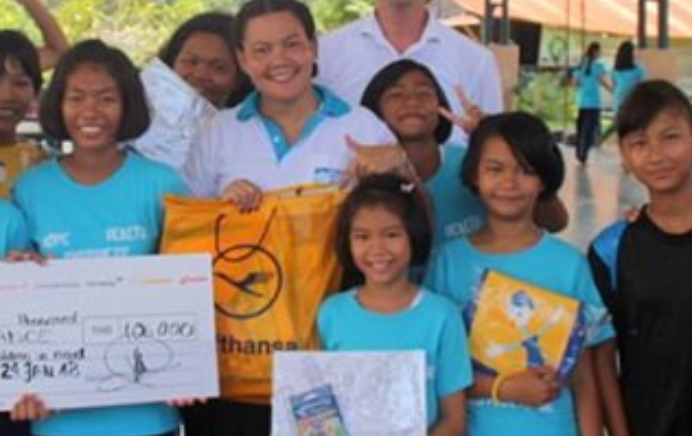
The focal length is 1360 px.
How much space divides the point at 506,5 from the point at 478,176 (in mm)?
23050

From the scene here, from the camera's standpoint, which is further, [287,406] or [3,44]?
[3,44]

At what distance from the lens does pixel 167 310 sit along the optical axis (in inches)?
113

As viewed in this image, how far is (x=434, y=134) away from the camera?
3.31 meters

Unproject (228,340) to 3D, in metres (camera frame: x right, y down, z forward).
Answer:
(-0.26, 0.27, 2.95)

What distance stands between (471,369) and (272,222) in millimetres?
520

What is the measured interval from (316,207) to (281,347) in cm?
31

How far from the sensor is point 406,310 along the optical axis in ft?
9.24

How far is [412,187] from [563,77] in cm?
2227

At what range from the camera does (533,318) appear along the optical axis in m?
2.81

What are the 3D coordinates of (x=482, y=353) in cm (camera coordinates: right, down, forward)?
(28, 28, 285)

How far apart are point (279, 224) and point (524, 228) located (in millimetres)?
525

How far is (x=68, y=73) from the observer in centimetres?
295

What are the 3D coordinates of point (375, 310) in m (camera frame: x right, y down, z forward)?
(0.06, 0.19, 2.82)

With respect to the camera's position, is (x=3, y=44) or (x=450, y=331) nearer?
(x=450, y=331)

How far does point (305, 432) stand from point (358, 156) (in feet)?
2.02

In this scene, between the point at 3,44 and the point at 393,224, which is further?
the point at 3,44

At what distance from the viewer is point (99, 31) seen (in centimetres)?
3574

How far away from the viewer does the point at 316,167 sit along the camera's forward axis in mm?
3037

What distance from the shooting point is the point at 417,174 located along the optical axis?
127 inches

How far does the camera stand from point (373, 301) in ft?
9.32
